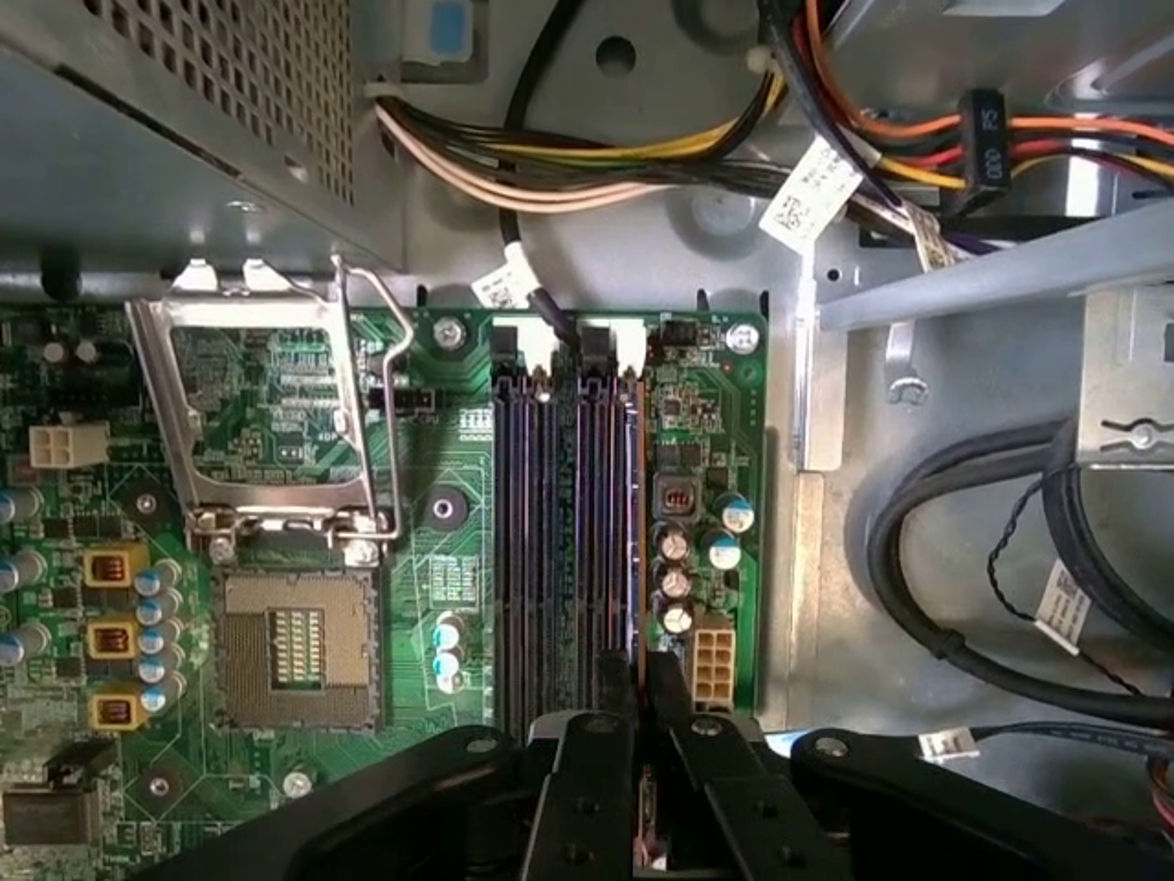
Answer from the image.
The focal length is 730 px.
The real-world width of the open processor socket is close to 0.04 m.
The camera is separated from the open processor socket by 0.18 m.
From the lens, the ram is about 0.17 m away.
